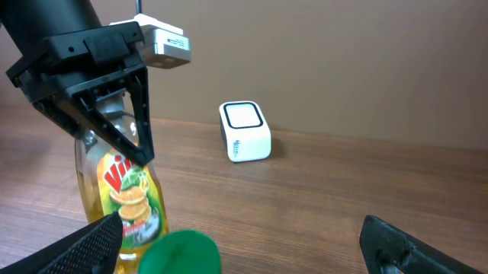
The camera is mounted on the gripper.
What lateral offset separates the bottle at (119,183) from the gripper's fingertips in millimetres? left 95 millimeters
By how much should the gripper move forward to bring its tips level with the bottle at (119,183) in millimetres? approx. 86 millimeters
